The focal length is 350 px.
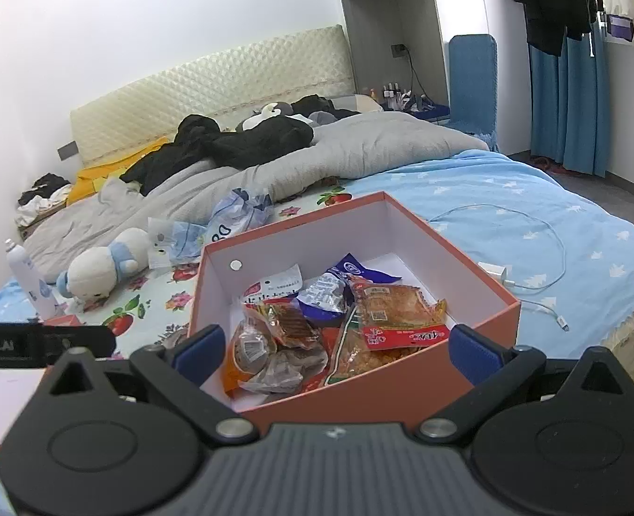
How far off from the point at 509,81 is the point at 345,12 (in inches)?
44.68

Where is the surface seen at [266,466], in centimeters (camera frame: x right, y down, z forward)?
(-0.8, 3.3, 4.8)

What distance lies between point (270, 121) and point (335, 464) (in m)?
1.23

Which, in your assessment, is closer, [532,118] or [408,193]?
[408,193]

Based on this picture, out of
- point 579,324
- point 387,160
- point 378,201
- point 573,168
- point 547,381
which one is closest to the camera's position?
point 547,381

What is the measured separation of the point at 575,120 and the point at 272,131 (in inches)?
73.50

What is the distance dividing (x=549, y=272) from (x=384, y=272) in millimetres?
268

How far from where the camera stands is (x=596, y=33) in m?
1.15

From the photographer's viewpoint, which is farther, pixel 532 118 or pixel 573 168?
pixel 532 118

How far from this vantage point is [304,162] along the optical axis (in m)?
0.90

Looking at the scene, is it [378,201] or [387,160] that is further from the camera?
[387,160]

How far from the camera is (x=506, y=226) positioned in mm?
577

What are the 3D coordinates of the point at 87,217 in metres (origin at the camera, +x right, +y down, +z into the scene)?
(-0.855, -0.141, 1.083)

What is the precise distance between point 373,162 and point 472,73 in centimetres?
111.7

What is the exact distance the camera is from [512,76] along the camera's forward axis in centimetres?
176.0

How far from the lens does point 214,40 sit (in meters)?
1.75

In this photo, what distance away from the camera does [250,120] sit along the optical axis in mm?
1634

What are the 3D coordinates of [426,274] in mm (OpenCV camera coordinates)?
(155, 25, 476)

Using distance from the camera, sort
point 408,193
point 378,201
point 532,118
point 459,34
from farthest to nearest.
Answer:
1. point 532,118
2. point 459,34
3. point 408,193
4. point 378,201

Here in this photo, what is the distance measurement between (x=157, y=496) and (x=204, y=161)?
1116 millimetres

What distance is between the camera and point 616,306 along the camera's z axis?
35.5 cm

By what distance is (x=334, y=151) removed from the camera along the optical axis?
914mm

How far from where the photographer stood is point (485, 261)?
51.3 centimetres
